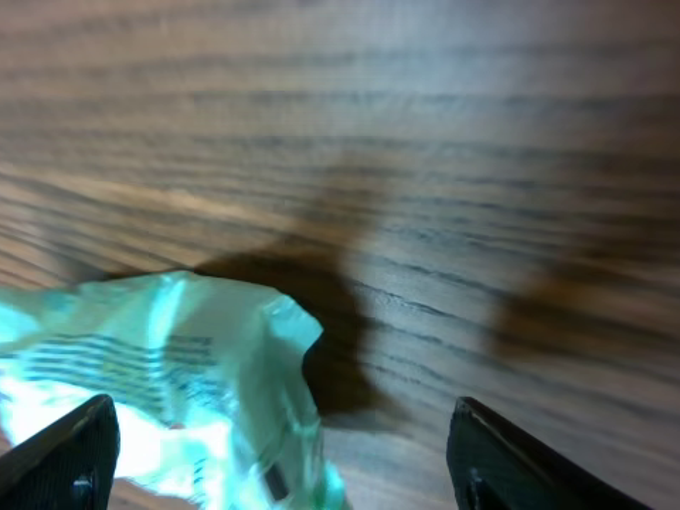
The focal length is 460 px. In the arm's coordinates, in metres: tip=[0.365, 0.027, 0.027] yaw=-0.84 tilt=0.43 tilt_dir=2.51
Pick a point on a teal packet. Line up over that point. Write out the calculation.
Teal packet: pixel (186, 342)
Spot straight below the gripper: (332, 329)
Offset right in the image ≈ -0.028 m
Offset up in the image ≈ 0.005 m (measured parallel to the ground, though from here the point appears below the landing spot)
Image right, in the arm's axes = (cos(yaw), sin(yaw)) = (cos(-0.84), sin(-0.84)) = (0.667, -0.745)
Image up, in the arm's axes = (-sin(yaw), cos(yaw)) = (0.745, 0.667)
Move = offset right × image right + offset up × image up = -0.028 × (0.667, -0.745) + 0.005 × (0.745, 0.667) = (-0.015, 0.024) m
New position = tip + move = (0.365, 0.027) + (-0.015, 0.024) = (0.350, 0.051) m
Length of the move = √((-0.015)² + 0.024²) = 0.028 m
Lined up before moving (within 0.02 m)? 0.028 ≥ 0.02, so no
